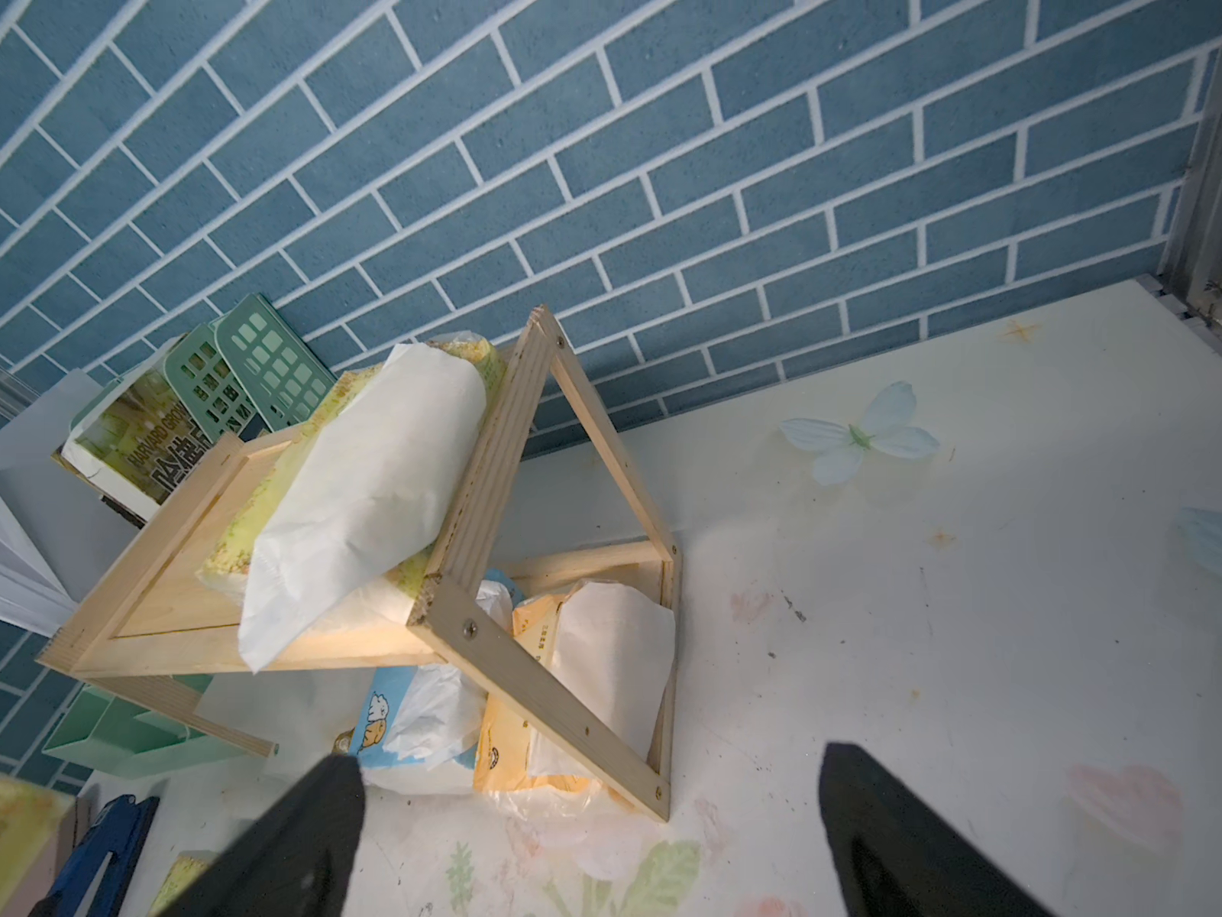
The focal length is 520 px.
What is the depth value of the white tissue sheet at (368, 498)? 17.4 centimeters.
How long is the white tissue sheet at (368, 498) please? 12.8 centimeters.
